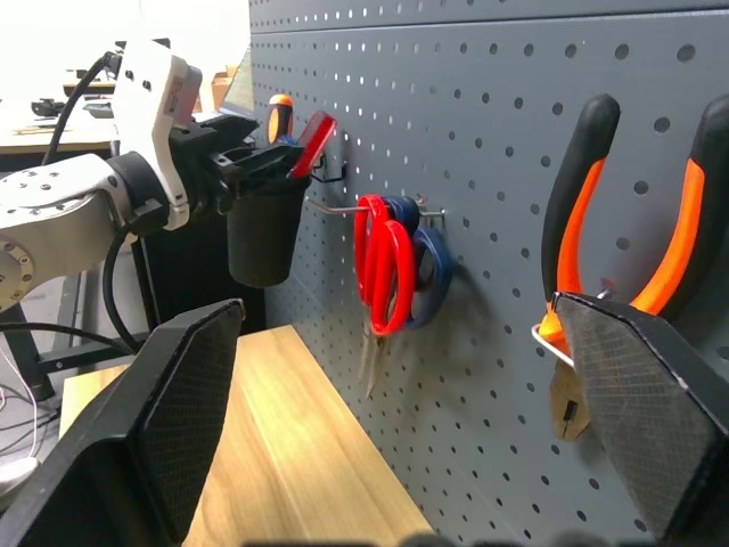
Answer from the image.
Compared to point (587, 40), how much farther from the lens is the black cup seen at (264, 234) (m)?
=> 0.223
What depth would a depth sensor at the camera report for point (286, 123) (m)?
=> 0.404
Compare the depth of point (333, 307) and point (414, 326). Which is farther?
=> point (333, 307)
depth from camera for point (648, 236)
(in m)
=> 0.169
